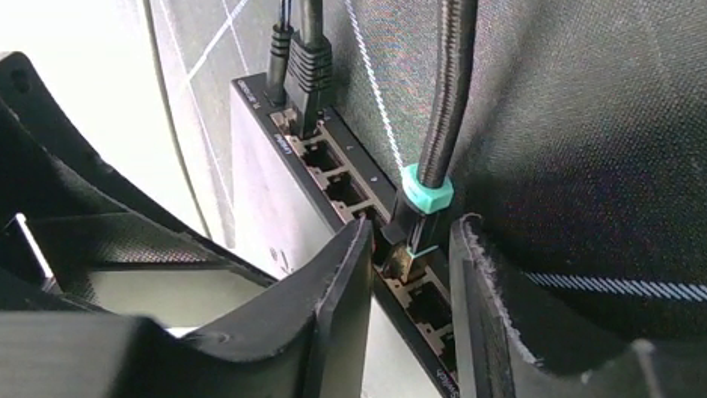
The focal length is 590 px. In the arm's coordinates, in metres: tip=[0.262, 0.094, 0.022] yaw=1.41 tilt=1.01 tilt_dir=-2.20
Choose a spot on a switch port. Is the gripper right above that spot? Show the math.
Switch port: at (400, 255)
Going straight down, the gripper lands at: (410, 236)
Offset right in the image ≈ 0.000 m
Offset up in the image ≈ -0.005 m
Image right, in the arm's axes = (cos(yaw), sin(yaw)) = (cos(1.41), sin(1.41)) = (0.160, 0.987)
Image up, in the arm's axes = (-sin(yaw), cos(yaw)) = (-0.987, 0.160)
Move = offset right · image right + offset up · image up = 0.000 · (0.160, 0.987) + (-0.005) · (-0.987, 0.160) = (0.005, -0.001) m
Target = tip + move = (0.262, 0.094) + (0.005, -0.001) = (0.267, 0.093) m
Distance to move = √(0.005² + (-0.001)²) = 0.005 m
Lined up (within 0.02 m)? 0.005 < 0.02, so yes
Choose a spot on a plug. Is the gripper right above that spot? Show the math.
Plug: at (418, 223)
Going straight down, the gripper lands at: (410, 236)
Offset right in the image ≈ 0.008 m
Offset up in the image ≈ 0.009 m
Image right, in the arm's axes = (cos(yaw), sin(yaw)) = (cos(1.41), sin(1.41)) = (0.160, 0.987)
Image up, in the arm's axes = (-sin(yaw), cos(yaw)) = (-0.987, 0.160)
Move = offset right · image right + offset up · image up = 0.008 · (0.160, 0.987) + 0.009 · (-0.987, 0.160) = (-0.008, 0.009) m
Target = tip + move = (0.262, 0.094) + (-0.008, 0.009) = (0.254, 0.103) m
Distance to move = √((-0.008)² + 0.009²) = 0.012 m
Lined up (within 0.02 m)? 0.012 < 0.02, so yes
